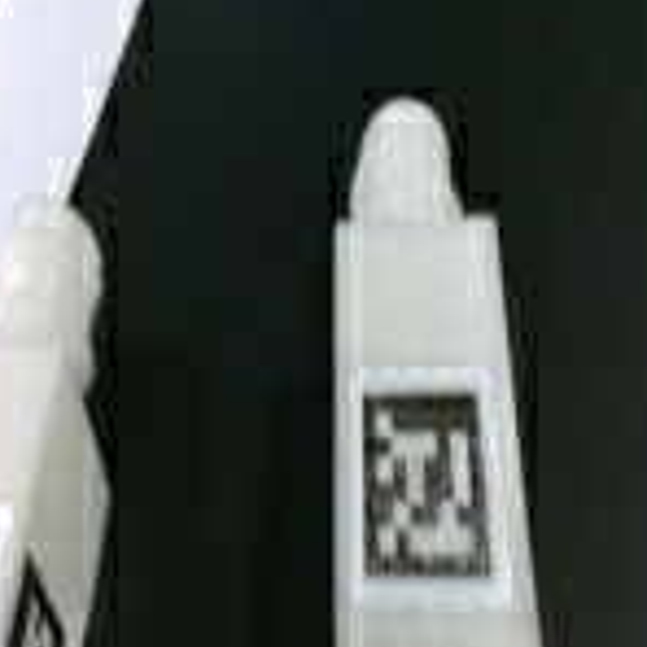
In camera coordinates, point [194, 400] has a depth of 15.6 centimetres.
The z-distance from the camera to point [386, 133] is 15.0 centimetres.
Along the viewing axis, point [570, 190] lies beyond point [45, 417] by 5.4 centimetres.
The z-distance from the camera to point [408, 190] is 14.3 centimetres.
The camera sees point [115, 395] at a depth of 15.7 centimetres.
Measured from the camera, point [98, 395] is 15.7 centimetres away.
